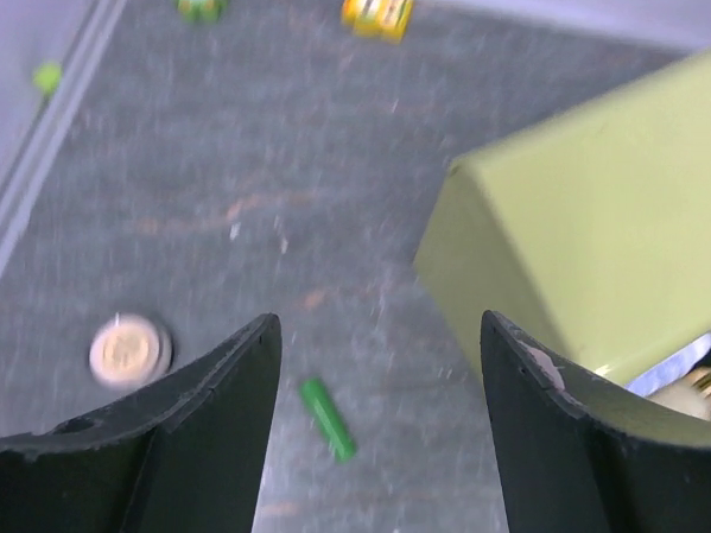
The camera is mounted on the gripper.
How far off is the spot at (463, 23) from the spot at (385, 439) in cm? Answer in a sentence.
It's about 44.8 cm.
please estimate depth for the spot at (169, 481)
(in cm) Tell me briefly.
Somewhere near 7.2 cm.
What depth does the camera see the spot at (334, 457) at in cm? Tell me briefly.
Approximately 41.4 cm.
